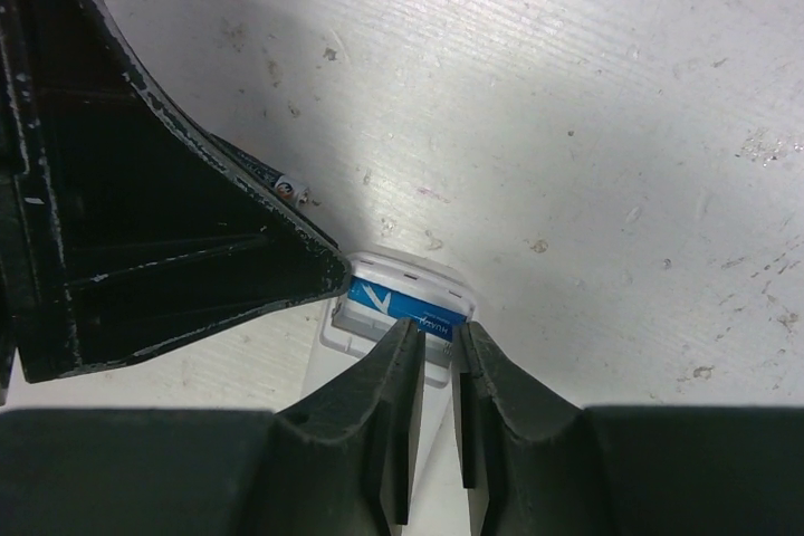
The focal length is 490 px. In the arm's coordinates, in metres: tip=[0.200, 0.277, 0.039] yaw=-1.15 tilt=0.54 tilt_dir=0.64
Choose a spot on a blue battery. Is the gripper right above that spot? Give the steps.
Blue battery: at (372, 295)
Going straight down, the gripper lands at: (444, 303)
Error right in the picture ≈ -0.026 m
Error up in the picture ≈ 0.002 m
Picture right, in the arm's axes = (cos(yaw), sin(yaw)) = (cos(-1.15), sin(-1.15)) = (0.408, -0.913)
Picture up, in the arm's axes = (-sin(yaw), cos(yaw)) = (0.913, 0.408)
Move = error right × picture right + error up × picture up = -0.026 × (0.408, -0.913) + 0.002 × (0.913, 0.408) = (-0.009, 0.025) m
New position = tip + move = (0.200, 0.277) + (-0.009, 0.025) = (0.191, 0.302) m
Distance to move = √((-0.009)² + 0.025²) = 0.027 m
Lined up (within 0.02 m)? 0.027 ≥ 0.02, so no
